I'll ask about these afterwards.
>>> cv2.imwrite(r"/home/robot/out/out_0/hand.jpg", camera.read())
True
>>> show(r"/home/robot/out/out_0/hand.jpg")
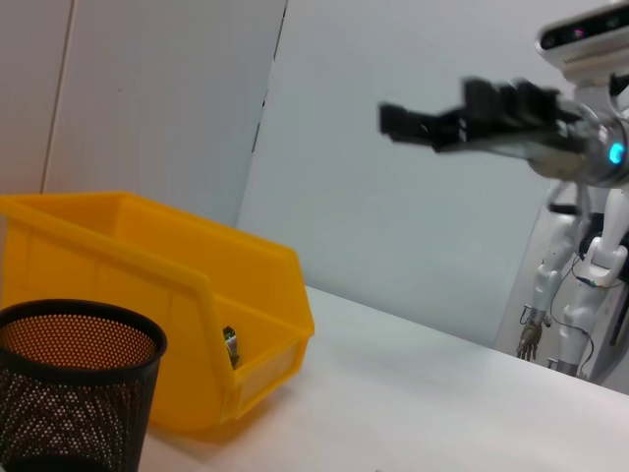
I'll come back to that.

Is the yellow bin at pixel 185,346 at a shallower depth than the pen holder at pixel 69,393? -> No
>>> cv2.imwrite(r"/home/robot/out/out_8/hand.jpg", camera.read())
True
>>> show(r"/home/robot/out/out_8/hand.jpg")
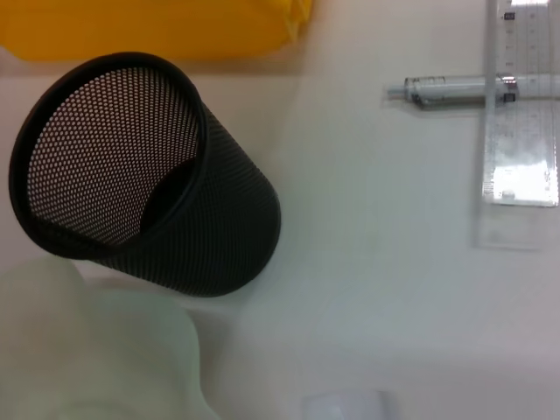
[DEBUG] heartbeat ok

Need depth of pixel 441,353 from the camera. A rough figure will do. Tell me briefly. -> Approximately 24 centimetres.
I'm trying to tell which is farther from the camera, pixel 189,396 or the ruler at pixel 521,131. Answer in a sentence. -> My answer is the ruler at pixel 521,131.
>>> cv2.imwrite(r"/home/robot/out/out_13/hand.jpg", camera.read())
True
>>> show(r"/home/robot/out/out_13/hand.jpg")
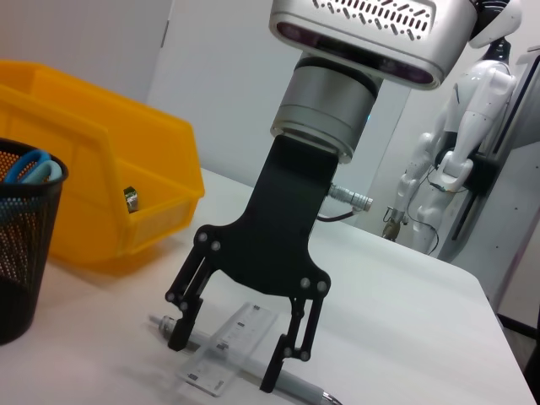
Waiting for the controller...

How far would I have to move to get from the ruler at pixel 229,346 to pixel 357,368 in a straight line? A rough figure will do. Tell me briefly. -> Approximately 11 centimetres.
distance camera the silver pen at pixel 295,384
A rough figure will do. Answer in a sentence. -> I'd say 35 centimetres.
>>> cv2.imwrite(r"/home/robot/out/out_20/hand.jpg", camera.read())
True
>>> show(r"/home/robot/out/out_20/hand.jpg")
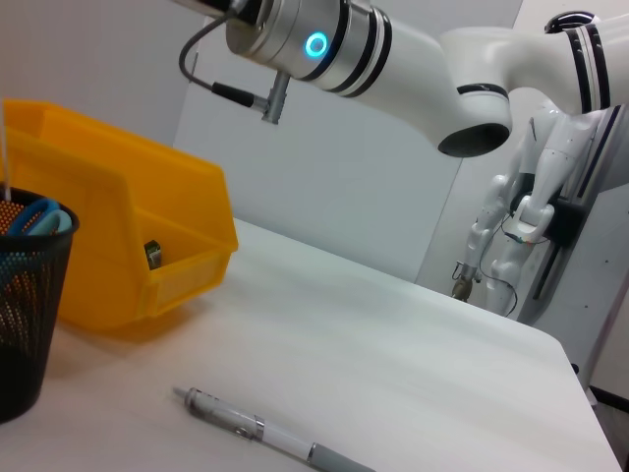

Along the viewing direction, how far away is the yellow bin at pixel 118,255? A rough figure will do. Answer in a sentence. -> It's 39 centimetres away.
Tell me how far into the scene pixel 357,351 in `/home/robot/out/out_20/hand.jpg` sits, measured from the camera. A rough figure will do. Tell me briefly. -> 54 centimetres, roughly.
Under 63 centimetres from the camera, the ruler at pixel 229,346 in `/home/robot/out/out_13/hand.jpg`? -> Yes
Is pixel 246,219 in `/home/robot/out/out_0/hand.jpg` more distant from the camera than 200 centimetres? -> No
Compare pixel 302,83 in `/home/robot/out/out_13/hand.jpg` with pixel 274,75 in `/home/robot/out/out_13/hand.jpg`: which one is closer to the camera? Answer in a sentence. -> Pixel 302,83 in `/home/robot/out/out_13/hand.jpg` sits closer.
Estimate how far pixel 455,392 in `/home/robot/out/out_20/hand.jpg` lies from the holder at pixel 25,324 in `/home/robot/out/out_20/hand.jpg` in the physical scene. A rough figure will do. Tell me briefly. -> Around 36 centimetres.
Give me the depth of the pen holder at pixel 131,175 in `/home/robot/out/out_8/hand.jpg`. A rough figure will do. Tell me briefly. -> Around 27 centimetres.
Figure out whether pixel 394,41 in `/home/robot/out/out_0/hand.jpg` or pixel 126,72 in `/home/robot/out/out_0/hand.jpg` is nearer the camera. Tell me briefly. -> pixel 126,72 in `/home/robot/out/out_0/hand.jpg`
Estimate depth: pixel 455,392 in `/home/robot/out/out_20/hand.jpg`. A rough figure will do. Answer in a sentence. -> Its depth is about 52 centimetres.
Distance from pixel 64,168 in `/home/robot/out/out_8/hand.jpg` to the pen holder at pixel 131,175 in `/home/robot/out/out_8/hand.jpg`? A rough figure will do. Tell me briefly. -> approx 4 centimetres
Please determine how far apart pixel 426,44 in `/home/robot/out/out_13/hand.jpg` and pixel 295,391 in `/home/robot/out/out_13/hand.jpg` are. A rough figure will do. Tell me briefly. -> Roughly 24 centimetres.
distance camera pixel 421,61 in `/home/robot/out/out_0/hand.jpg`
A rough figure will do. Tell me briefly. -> Close to 78 centimetres.
